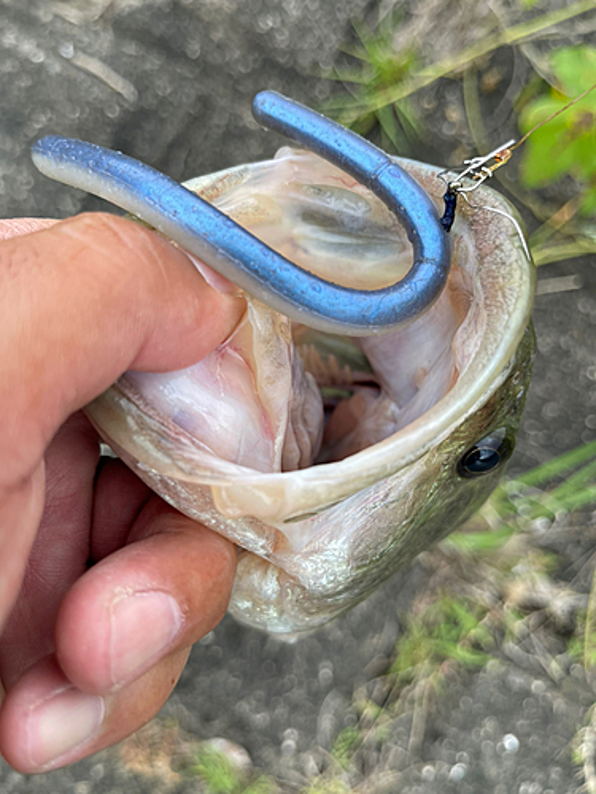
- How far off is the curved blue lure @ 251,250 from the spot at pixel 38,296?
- 35 millimeters
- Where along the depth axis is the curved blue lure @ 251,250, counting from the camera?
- 175 millimeters
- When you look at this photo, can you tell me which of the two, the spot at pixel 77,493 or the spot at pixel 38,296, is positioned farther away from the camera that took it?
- the spot at pixel 77,493
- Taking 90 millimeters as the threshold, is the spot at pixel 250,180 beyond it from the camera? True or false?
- true
